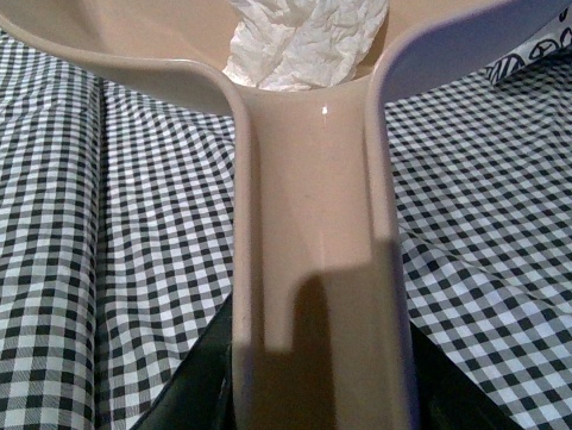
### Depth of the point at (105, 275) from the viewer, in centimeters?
roughly 50 cm

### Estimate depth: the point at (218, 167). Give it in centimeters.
roughly 65 cm

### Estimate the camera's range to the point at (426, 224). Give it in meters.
roughly 0.54 m

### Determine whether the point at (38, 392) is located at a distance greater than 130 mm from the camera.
yep

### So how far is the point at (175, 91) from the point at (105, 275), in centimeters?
roughly 44 cm

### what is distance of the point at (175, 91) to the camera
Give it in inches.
roughly 4 in

